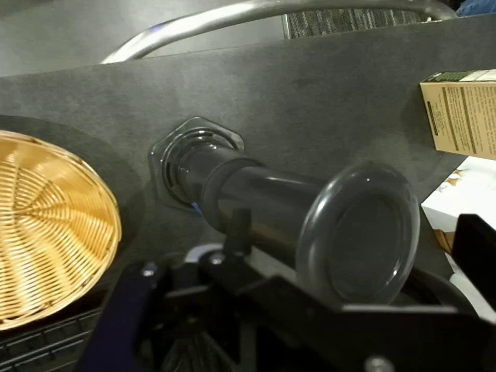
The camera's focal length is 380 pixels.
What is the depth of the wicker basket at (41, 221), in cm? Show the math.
True size ≈ 14.3 cm
Opposite edges: (38, 140), (38, 318)
Size in the image = 318 - 140 = 178 px
Distance from the camera = focal length · true size / size in the image = 380 · 14.3 / 178 = 30.5 cm
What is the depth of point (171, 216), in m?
0.391
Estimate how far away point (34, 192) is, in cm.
32.7
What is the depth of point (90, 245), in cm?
32.8
